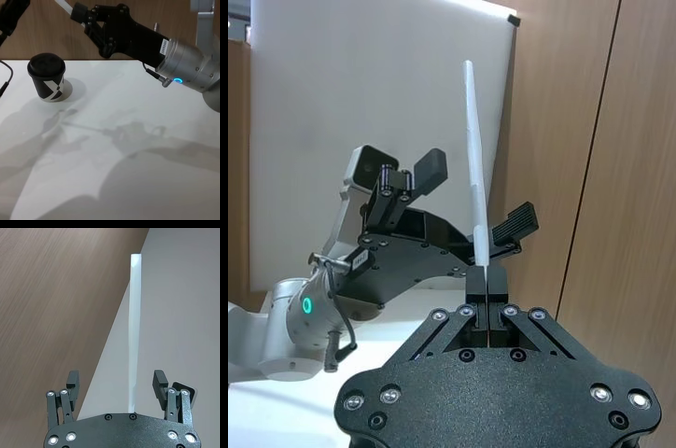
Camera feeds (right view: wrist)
How far does the camera sit from the surface at (535, 115)?
=> about 71.5 cm
need distance the surface at (239, 238) to the surface at (400, 402)
=> about 78.9 cm
i need the depth for the surface at (451, 198)
=> about 88.9 cm
So how far away from us is the surface at (246, 319) in this picture?
=> about 36.4 cm
Is the surface at (239, 238) less than 50 cm away from where the picture was taken?
=> no
For the log: distance between the surface at (535, 115) and the surface at (580, 391)?
=> about 67.8 cm
Is the surface at (457, 323) nearer to the point the photo was taken from than the surface at (400, 402)?
=> no
Distance, the surface at (451, 198) to the surface at (246, 319)?
=> about 58.4 cm
